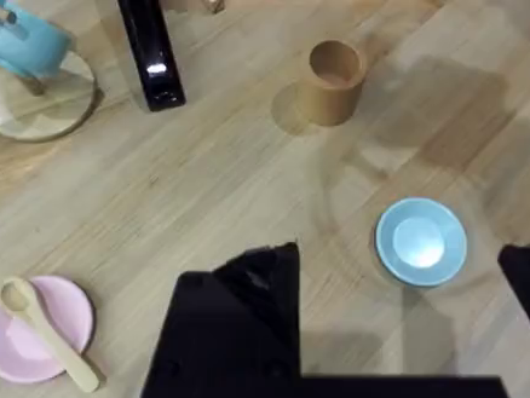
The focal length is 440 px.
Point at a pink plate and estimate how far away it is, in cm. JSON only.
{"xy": [17, 356], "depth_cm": 32.8}
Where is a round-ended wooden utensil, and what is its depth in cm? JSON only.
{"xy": [19, 300], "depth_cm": 33.3}
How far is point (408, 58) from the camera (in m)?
0.456
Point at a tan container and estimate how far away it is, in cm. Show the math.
Pixel: (336, 64)
Opposite edges: (322, 125), (341, 41)
Size in pixels = √((341 − 322)² + (125 − 41)²) = 86 px
Real size ≈ 7.4 cm
Distance from the camera = focal length × real size / size in pixels = 440 × 7.4 / 86 = 37.9 cm
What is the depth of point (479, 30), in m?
0.475
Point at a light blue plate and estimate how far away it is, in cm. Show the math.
Pixel: (420, 231)
Opposite edges: (388, 209), (454, 275)
Size in pixels = √((454 − 388)² + (275 − 209)²) = 93 px
Real size ≈ 7.8 cm
Distance from the camera = focal length × real size / size in pixels = 440 × 7.8 / 93 = 36.9 cm
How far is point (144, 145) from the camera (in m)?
0.400
